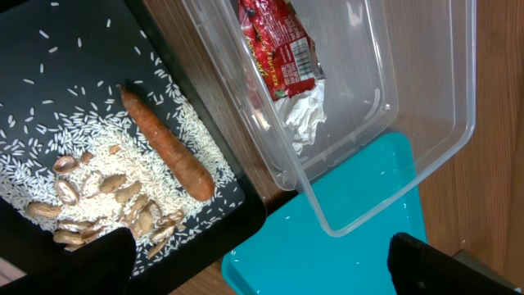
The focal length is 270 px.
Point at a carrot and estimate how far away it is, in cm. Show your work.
Pixel: (188, 169)
Endpoints: (119, 86), (211, 198)
Span in pixels = √((211 - 119)² + (198 - 86)²) = 145 px
True span ≈ 12.6 cm
Depth = focal length · true span / span in pixels = 270 · 12.6 / 145 = 23.5 cm
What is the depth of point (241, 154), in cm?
29.1
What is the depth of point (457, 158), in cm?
45.9
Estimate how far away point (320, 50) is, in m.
0.284
